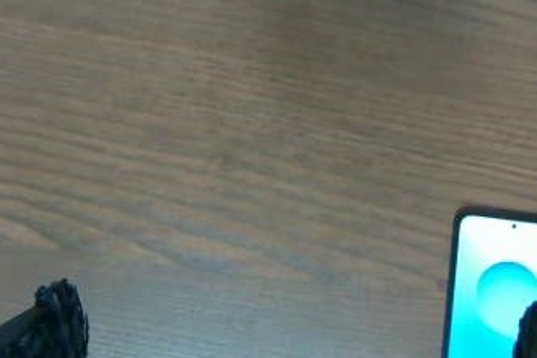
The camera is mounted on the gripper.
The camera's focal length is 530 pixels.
[request] Depth reading at the phone at pixel x=510, y=256 in centimetres?
[reply] 34.3 centimetres
[request] How far across, left or right, is the phone at pixel x=510, y=256 from the jaws in centimetres?
[reply] Right 13.6 centimetres
